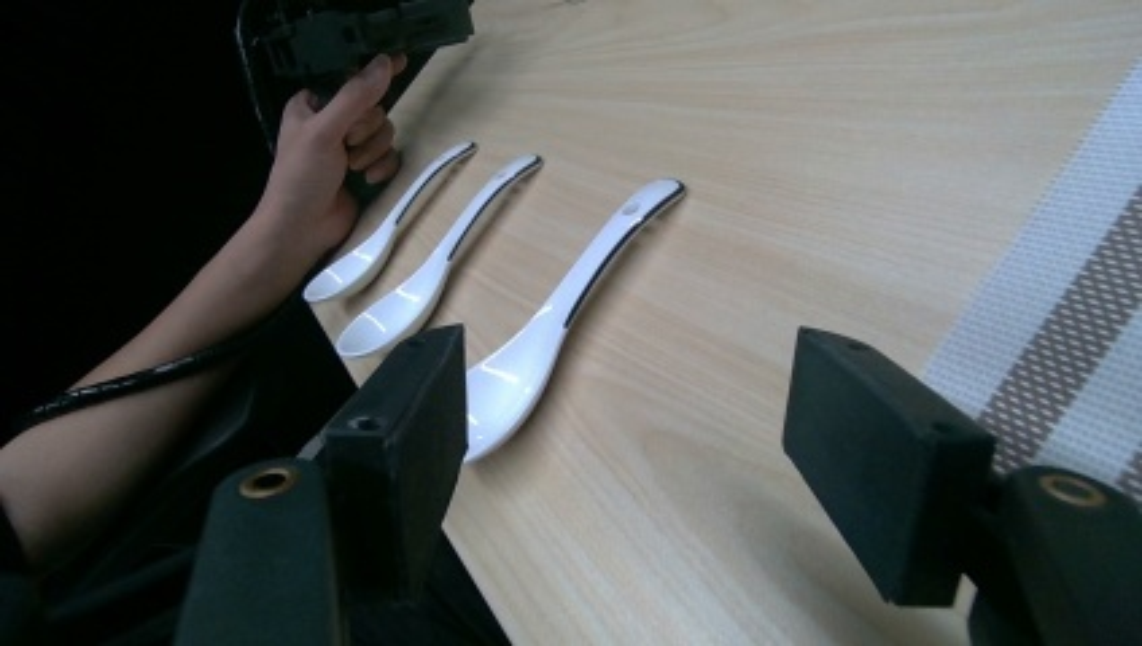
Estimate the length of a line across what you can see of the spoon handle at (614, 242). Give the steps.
True size ≈ 6.7 cm
Opposite edges: (550, 316), (671, 178)
Size in the image = sqrt((671 - 550)^2 + (316 - 178)^2) = 184 px
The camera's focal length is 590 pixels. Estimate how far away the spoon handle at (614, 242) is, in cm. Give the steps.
Distance = focal length * true size / size in the image = 590 * 6.7 / 184 = 21.5 cm
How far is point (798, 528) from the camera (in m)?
0.131
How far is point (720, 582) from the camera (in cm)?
13.6
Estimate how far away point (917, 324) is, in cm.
13.7
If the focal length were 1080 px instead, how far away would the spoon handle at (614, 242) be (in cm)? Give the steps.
Distance = focal length * true size / size in the image = 1080 * 6.7 / 184 = 39.3 cm
